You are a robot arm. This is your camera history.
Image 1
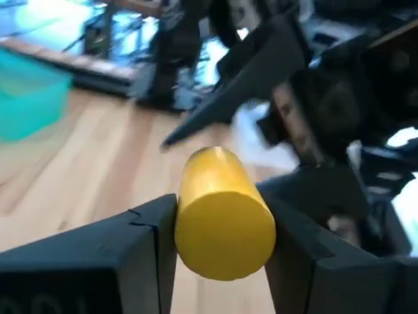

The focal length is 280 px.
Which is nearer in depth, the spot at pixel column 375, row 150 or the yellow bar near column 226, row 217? The yellow bar near column 226, row 217.
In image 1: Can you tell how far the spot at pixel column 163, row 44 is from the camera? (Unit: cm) 48.5 cm.
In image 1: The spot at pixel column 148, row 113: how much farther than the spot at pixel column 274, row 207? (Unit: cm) 44.1 cm.
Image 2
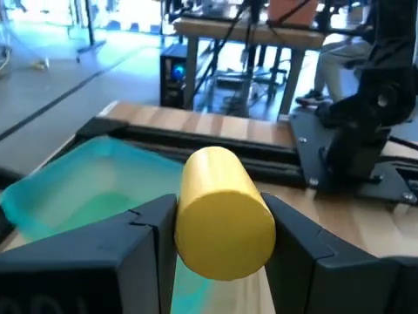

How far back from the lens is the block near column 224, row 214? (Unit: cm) 8.5 cm.
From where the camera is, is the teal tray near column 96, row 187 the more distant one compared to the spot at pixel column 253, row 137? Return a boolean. False
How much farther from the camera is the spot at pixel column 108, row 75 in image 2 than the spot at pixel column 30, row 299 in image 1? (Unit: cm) 298.7 cm.
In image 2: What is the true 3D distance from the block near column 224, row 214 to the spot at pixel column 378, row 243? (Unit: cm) 28.6 cm.
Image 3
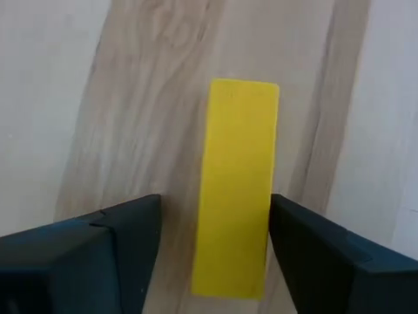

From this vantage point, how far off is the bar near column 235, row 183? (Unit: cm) 9.4 cm.
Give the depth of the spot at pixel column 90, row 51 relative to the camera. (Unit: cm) 11.0 cm.
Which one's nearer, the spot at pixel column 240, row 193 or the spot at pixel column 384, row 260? The spot at pixel column 384, row 260.
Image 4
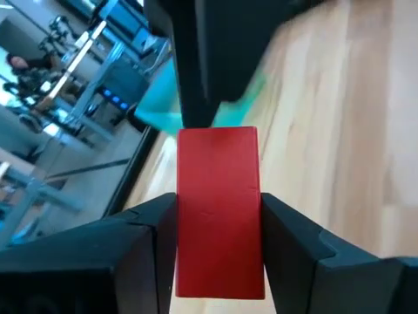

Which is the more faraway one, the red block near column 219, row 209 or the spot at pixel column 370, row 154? The spot at pixel column 370, row 154.
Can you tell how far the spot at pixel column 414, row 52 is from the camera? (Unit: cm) 25.2 cm.
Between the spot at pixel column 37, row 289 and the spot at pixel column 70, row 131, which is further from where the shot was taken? The spot at pixel column 70, row 131.
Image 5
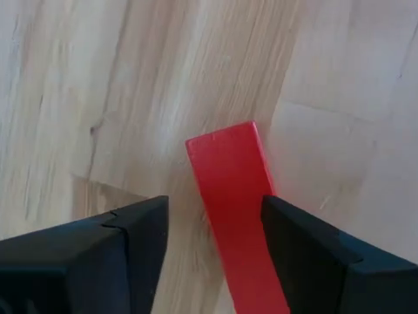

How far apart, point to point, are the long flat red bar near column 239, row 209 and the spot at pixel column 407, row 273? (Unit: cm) 7.0 cm.
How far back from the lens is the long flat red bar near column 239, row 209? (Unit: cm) 11.3 cm.
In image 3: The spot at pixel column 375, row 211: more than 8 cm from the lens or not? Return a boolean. True
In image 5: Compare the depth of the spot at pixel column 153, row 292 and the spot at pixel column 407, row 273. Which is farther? The spot at pixel column 153, row 292.
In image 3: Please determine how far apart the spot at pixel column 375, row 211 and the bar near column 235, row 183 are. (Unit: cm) 6.0 cm.
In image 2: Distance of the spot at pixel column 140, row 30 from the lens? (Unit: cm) 398.4 cm.
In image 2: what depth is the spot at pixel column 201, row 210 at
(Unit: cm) 8.5 cm.
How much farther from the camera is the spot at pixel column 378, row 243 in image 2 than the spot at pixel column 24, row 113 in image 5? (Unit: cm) 16.7 cm.
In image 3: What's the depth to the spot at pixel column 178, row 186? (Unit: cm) 10.9 cm.
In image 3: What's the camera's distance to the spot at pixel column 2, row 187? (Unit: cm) 10.5 cm.
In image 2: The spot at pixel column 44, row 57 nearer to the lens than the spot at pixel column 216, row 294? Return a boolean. False
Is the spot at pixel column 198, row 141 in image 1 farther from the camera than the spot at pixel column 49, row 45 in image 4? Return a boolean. False
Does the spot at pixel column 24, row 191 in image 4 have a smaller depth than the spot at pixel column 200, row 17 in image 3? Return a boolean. False
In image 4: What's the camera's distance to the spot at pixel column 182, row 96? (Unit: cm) 12.6 cm.
